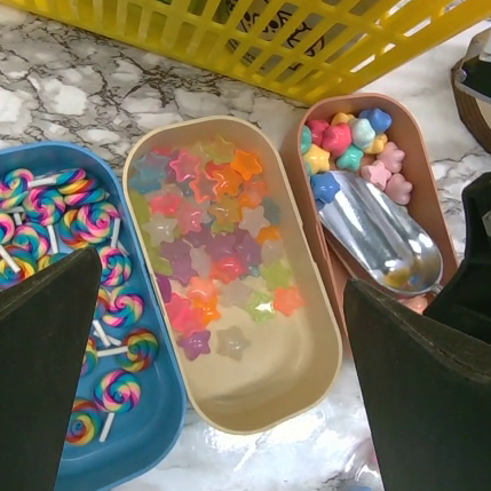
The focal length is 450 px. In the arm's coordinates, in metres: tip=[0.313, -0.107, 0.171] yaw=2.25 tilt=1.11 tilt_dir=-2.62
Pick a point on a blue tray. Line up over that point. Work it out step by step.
Blue tray: pixel (143, 436)
Where the gripper would land: (168, 307)
Offset right in the picture ≈ -0.008 m
Offset up in the picture ≈ -0.076 m
Picture right, in the arm's axes = (cos(yaw), sin(yaw)) = (cos(2.25), sin(2.25)) = (-0.628, 0.778)
Picture up, in the arm's axes = (-sin(yaw), cos(yaw)) = (-0.778, -0.628)
Move = offset right × picture right + offset up × picture up = -0.008 × (-0.628, 0.778) + (-0.076) × (-0.778, -0.628) = (0.064, 0.042) m
Target = tip + move = (0.313, -0.107) + (0.064, 0.042) = (0.377, -0.065) m
Distance to move = √(0.064² + 0.042²) = 0.077 m
Lined up before the move (within 0.02 m)? 0.077 ≥ 0.02, so no
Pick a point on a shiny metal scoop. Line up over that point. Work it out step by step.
Shiny metal scoop: pixel (374, 229)
Where the gripper would land: (168, 307)
Offset right in the picture ≈ 0.145 m
Offset up in the picture ≈ 0.056 m
Picture right, in the arm's axes = (cos(yaw), sin(yaw)) = (cos(2.25), sin(2.25)) = (-0.628, 0.778)
Picture up, in the arm's axes = (-sin(yaw), cos(yaw)) = (-0.778, -0.628)
Move = offset right × picture right + offset up × picture up = 0.145 × (-0.628, 0.778) + 0.056 × (-0.778, -0.628) = (-0.135, 0.078) m
Target = tip + move = (0.313, -0.107) + (-0.135, 0.078) = (0.178, -0.029) m
Distance to move = √((-0.135)² + 0.078²) = 0.156 m
Lined up before the move (within 0.02 m)? 0.156 ≥ 0.02, so no
